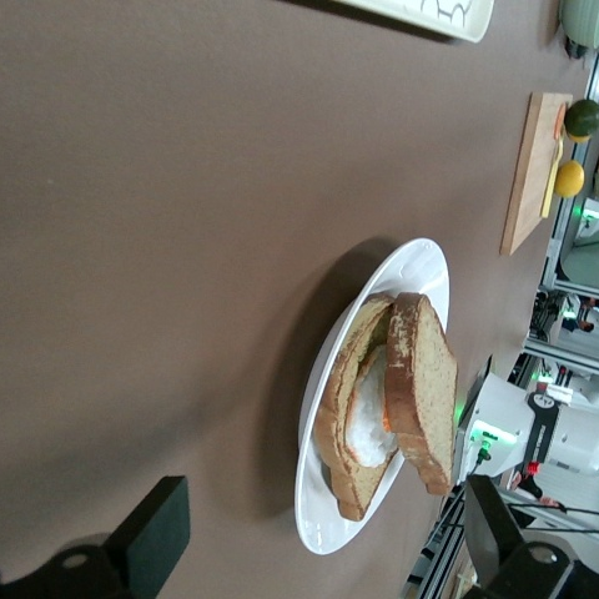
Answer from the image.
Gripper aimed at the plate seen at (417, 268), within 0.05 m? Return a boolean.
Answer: false
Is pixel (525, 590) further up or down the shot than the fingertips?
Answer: In the shot, pixel (525, 590) appears further down.
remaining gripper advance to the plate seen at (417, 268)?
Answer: 19.5 cm ahead.
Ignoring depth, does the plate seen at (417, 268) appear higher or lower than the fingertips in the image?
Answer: The plate seen at (417, 268) is higher in the image.
